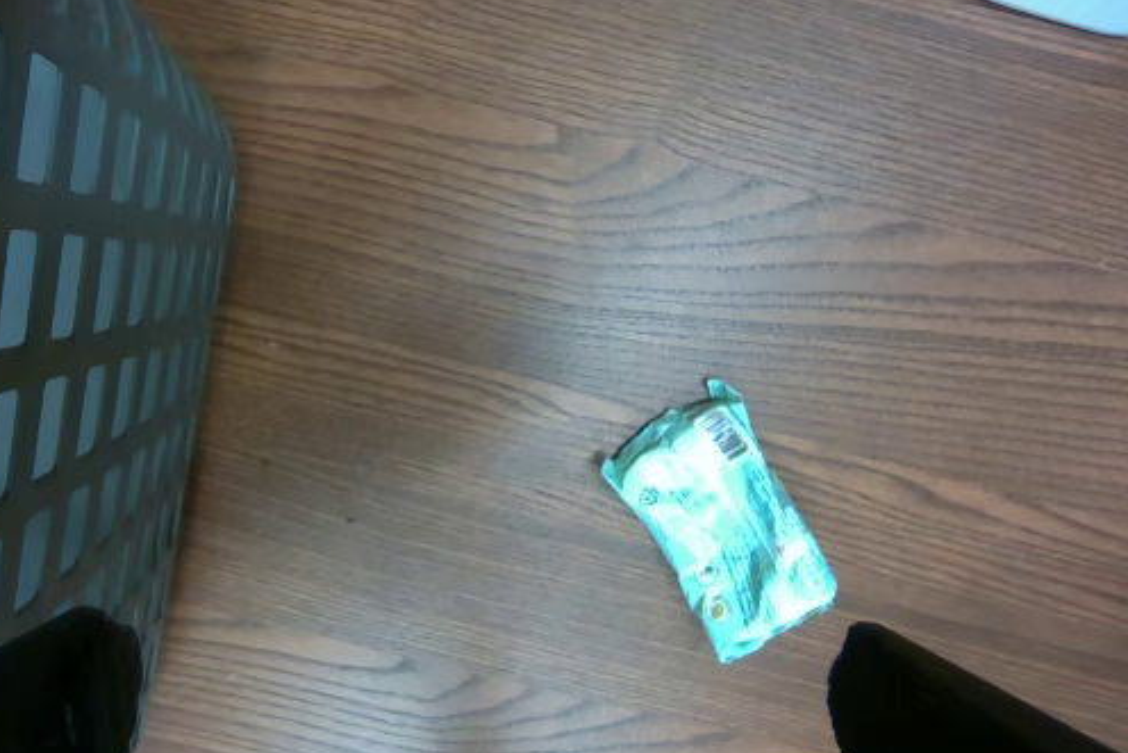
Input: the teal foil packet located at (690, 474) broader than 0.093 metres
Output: no
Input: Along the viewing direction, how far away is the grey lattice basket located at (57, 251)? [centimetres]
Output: approximately 17.2 centimetres
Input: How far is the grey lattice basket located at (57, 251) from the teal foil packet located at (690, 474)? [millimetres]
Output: approximately 282 millimetres
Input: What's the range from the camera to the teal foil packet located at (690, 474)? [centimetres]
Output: approximately 35.7 centimetres
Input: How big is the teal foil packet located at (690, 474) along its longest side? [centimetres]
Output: approximately 11.7 centimetres
